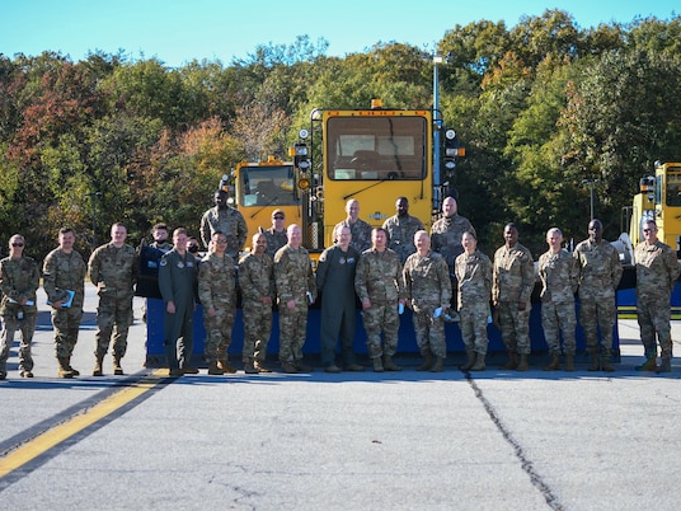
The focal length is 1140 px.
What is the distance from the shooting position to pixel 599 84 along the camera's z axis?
49.8 m

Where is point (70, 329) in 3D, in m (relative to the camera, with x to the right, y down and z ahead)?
(-3.17, 0.87, 13.49)

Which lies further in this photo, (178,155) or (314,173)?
(178,155)

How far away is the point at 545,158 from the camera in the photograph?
5418 cm

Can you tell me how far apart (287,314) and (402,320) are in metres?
1.72

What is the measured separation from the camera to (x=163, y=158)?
61.8 meters

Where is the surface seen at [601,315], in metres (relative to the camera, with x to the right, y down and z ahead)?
(3.20, 0.74, 13.92)

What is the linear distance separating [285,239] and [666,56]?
1558 inches

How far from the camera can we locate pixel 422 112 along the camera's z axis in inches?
701

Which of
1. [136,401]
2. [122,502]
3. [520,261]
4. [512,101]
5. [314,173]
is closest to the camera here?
[122,502]

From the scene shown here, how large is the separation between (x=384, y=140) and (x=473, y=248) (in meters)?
4.45

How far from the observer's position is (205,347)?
557 inches

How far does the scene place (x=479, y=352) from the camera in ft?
45.3

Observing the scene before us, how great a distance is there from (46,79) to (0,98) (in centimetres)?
360

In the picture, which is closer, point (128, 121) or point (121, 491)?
point (121, 491)

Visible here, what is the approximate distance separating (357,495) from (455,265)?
8269 millimetres

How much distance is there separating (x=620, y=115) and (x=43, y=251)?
96.0 feet

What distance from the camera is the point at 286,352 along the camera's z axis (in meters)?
13.7

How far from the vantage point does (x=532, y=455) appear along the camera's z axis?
7799 millimetres

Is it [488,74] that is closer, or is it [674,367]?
[674,367]

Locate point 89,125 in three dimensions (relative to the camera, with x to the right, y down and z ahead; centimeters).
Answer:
(-1444, -750, 6591)

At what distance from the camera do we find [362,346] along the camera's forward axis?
14.7 m

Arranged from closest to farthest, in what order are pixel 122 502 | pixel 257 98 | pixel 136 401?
1. pixel 122 502
2. pixel 136 401
3. pixel 257 98
